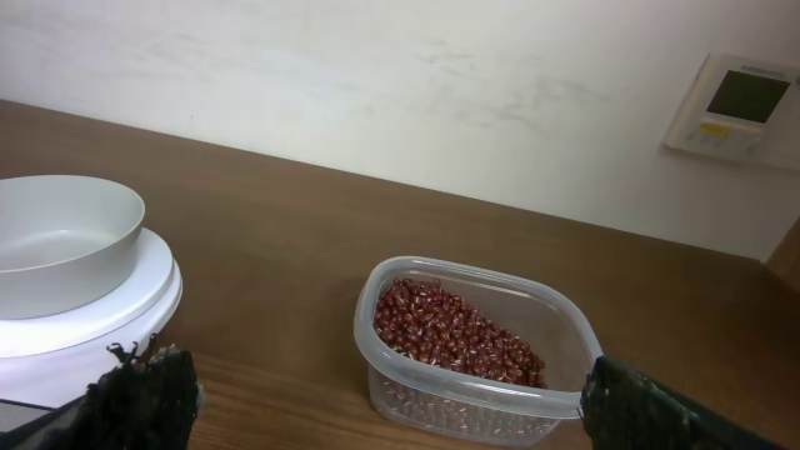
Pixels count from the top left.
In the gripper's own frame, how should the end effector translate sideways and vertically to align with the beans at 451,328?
You'd move 0.037 m to the right and 0.109 m down.
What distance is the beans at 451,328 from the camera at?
Estimated at 0.278 m.
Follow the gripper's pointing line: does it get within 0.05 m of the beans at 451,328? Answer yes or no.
No
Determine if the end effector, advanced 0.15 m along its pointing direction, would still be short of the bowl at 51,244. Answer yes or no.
Yes
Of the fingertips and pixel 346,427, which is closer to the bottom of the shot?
Pixel 346,427 is closer to the bottom edge than the fingertips.
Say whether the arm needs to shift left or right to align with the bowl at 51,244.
Easy: left.
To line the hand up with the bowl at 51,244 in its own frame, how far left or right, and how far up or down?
To center the bowl at 51,244 on the tool axis, the gripper moves 0.260 m to the left and 0.068 m down.
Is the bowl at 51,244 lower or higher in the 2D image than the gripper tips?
The bowl at 51,244 is higher in the 2D image.
